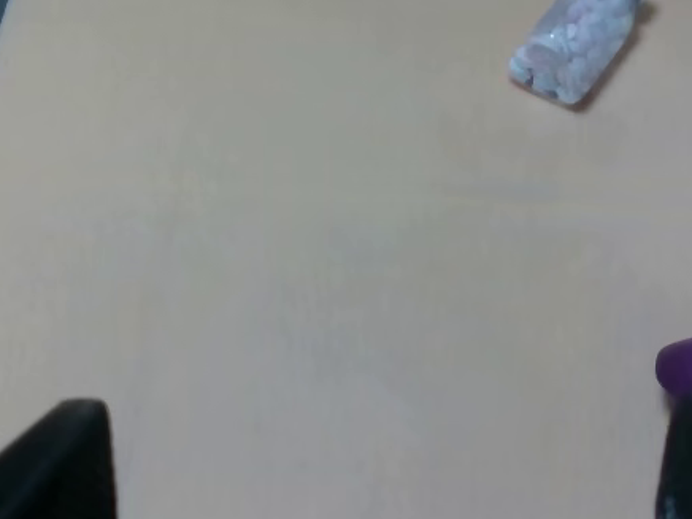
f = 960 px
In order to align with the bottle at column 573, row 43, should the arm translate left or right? right
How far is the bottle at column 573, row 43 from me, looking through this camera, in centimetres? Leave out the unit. 42.7
